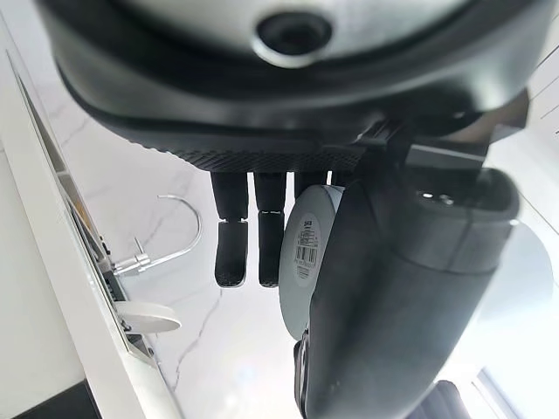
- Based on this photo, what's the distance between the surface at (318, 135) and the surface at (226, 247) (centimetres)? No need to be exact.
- Straight line: 10 centimetres.
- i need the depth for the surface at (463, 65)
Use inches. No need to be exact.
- Estimated at 2 inches.
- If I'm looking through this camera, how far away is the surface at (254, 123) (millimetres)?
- Somewhere near 60 millimetres.
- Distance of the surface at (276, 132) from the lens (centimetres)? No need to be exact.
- 6 centimetres or so.
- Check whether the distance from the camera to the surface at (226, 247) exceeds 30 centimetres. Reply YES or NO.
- NO
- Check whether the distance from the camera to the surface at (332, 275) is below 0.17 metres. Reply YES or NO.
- YES
